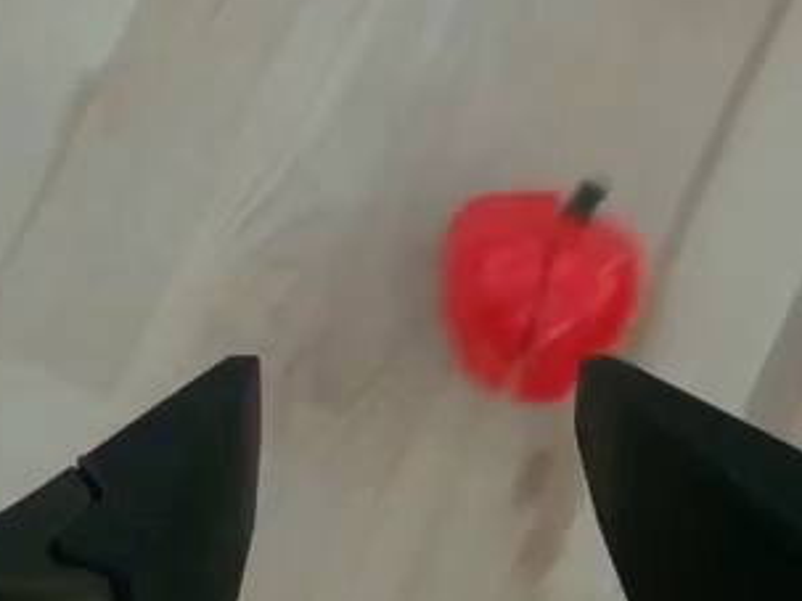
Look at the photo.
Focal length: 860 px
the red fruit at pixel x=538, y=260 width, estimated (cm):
5.3
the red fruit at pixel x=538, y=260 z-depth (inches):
8.9
